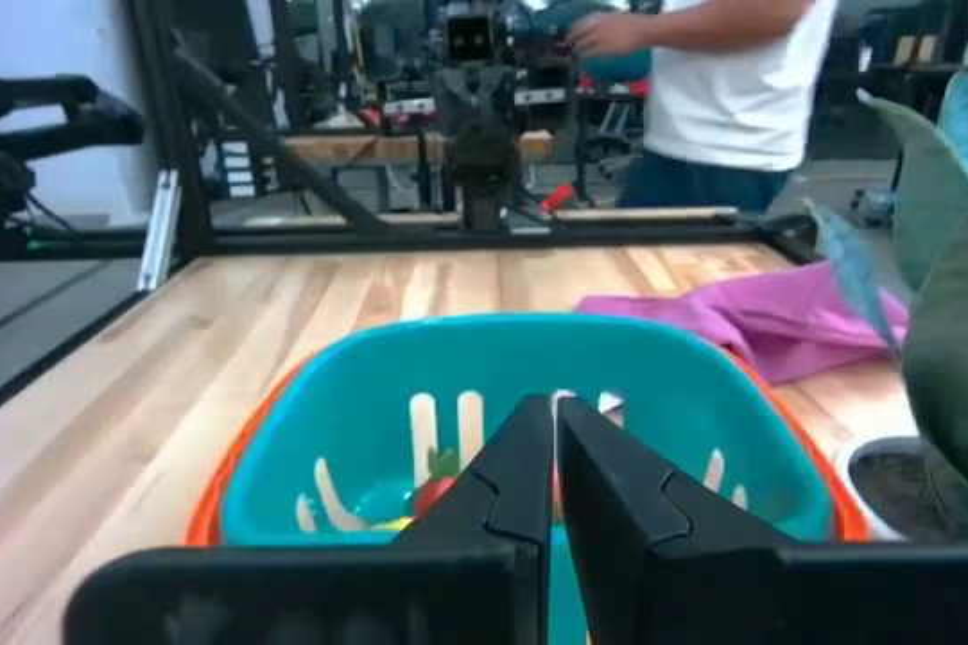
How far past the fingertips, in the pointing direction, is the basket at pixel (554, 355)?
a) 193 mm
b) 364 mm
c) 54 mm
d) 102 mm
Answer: a
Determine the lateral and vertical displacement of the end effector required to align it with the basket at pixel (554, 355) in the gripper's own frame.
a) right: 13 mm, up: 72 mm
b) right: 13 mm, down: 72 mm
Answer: b
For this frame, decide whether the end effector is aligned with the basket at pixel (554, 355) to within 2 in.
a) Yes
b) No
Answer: b
